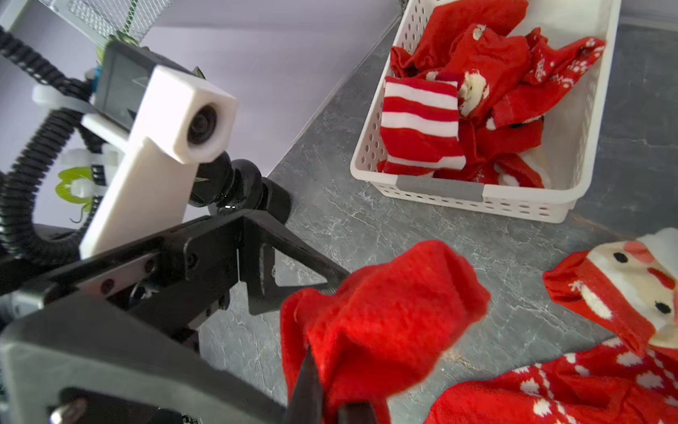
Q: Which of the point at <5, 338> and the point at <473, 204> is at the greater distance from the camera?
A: The point at <473, 204>
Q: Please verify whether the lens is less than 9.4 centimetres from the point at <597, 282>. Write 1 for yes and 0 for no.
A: 0
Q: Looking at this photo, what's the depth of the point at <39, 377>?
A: 6.3 centimetres
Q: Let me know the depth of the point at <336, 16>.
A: 49.2 centimetres
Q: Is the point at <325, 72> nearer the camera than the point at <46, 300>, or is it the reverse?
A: The point at <46, 300>
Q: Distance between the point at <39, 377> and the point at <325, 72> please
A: 56.1 centimetres
